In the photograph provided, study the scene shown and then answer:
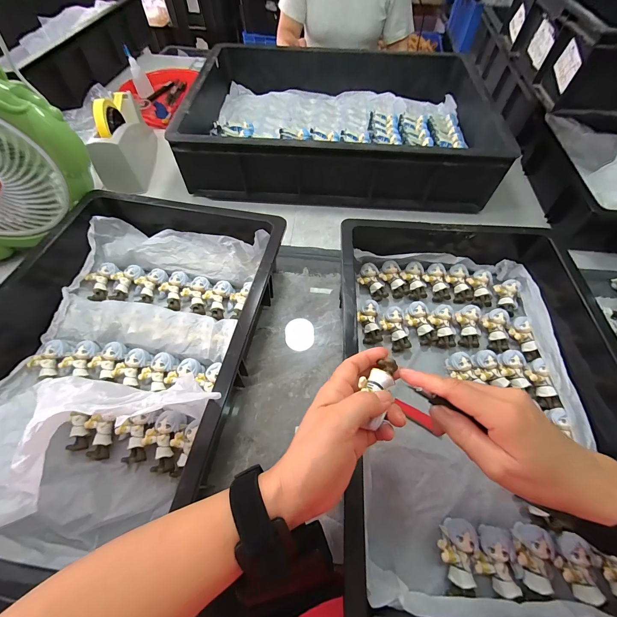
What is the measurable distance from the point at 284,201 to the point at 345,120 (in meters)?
0.270

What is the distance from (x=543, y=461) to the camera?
0.640 ft

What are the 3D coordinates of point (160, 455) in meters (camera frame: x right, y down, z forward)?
(-0.160, 0.159, 0.315)

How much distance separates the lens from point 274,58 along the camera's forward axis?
66.9 centimetres

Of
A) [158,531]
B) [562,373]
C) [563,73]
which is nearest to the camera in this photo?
[158,531]

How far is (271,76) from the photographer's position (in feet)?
2.303

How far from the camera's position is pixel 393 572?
28.1cm

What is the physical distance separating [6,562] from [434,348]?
501 millimetres

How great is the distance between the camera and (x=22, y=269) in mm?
351

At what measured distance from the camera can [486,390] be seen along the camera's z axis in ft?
0.719

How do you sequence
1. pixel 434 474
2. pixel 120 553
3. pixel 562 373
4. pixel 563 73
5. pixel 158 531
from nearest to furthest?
pixel 120 553, pixel 158 531, pixel 434 474, pixel 562 373, pixel 563 73

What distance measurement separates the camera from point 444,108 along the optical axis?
692 millimetres

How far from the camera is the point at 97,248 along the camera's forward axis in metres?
0.443

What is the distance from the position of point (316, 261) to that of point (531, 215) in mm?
435

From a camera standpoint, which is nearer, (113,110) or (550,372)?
(550,372)

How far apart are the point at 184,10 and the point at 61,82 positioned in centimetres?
166.4

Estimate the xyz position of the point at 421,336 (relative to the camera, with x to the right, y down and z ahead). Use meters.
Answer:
(0.161, 0.041, 0.415)

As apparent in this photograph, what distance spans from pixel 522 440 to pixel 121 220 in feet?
1.835

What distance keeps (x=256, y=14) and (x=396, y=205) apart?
1.869 meters

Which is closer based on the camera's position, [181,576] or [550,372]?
[181,576]

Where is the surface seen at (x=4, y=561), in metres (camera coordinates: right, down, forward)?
(-0.270, 0.224, 0.259)

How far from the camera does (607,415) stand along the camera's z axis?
334 mm
